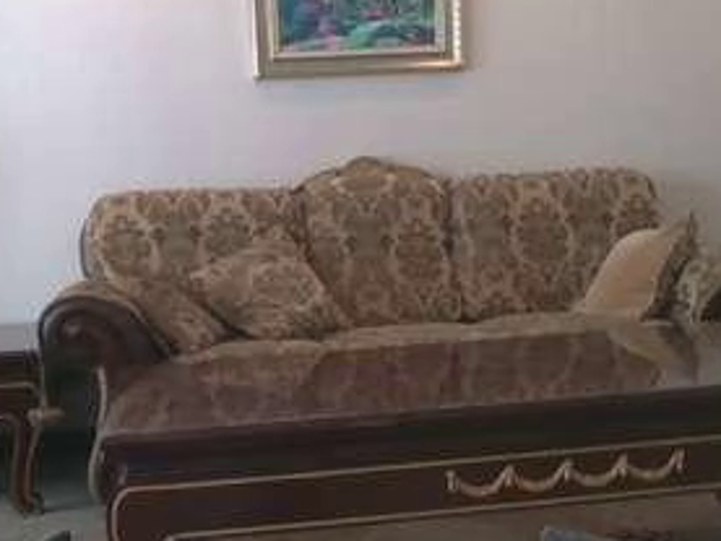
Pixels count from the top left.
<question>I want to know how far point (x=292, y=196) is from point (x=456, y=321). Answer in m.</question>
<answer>0.72 metres</answer>
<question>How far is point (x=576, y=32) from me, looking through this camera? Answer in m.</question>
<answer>4.03 metres</answer>
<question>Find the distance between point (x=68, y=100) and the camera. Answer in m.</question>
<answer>3.67 metres</answer>
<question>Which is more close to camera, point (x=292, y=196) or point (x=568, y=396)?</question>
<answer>point (x=568, y=396)</answer>
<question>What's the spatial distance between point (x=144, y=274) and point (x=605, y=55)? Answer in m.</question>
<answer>2.02 metres</answer>
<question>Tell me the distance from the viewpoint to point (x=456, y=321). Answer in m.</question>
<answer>3.64 metres</answer>
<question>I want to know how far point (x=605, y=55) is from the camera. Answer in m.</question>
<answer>4.05 metres</answer>
